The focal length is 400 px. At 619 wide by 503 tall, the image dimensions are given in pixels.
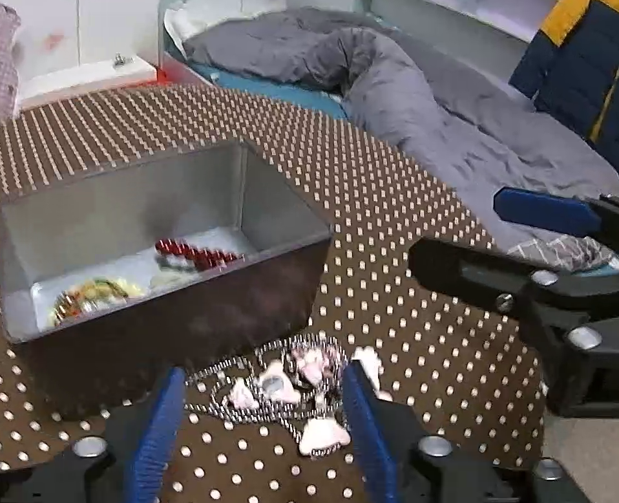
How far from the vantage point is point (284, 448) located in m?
0.164

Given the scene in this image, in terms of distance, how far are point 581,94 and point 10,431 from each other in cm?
158.2

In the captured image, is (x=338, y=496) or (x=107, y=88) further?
(x=107, y=88)

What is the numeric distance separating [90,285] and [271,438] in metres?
0.125

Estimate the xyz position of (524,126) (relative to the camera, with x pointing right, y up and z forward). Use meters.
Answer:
(0.635, 0.365, 1.004)

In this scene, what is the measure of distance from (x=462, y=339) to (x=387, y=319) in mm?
51

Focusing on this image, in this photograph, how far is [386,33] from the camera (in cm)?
147.2

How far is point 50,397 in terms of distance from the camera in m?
0.131

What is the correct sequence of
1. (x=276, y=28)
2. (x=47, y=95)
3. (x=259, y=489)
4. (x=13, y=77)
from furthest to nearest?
(x=276, y=28)
(x=47, y=95)
(x=13, y=77)
(x=259, y=489)

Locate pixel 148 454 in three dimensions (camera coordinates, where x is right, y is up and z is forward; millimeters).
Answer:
(-34, -44, 73)

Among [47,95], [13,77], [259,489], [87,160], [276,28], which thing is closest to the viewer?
[259,489]

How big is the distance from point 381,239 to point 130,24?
5.556 feet

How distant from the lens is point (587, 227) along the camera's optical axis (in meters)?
0.161

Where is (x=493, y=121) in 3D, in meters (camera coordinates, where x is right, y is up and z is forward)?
(0.560, 0.388, 1.065)

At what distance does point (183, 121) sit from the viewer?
37.3 centimetres

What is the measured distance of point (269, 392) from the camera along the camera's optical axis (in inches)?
6.99

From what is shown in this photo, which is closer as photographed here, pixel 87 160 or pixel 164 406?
pixel 164 406

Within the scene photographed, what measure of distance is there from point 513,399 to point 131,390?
0.208 m

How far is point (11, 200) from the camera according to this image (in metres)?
0.155

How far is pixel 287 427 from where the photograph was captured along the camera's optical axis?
6.74 inches

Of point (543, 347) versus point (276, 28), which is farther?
point (276, 28)

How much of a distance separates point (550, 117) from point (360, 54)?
0.605 metres

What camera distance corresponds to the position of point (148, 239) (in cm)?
22.8
